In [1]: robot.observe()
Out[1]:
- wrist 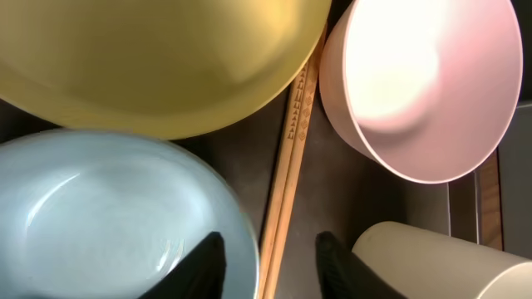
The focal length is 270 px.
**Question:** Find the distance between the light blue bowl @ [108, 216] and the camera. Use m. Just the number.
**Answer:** 0.138

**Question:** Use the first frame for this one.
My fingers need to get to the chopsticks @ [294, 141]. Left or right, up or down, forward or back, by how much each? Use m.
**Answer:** 0.016 to the right, then 0.005 up, then 0.078 forward

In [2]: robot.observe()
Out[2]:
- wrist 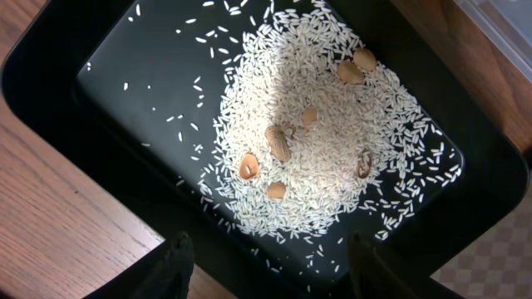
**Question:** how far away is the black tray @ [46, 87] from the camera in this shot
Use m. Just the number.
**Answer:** 0.168

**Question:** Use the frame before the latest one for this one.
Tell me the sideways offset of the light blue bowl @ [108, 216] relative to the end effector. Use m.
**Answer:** 0.081 to the left

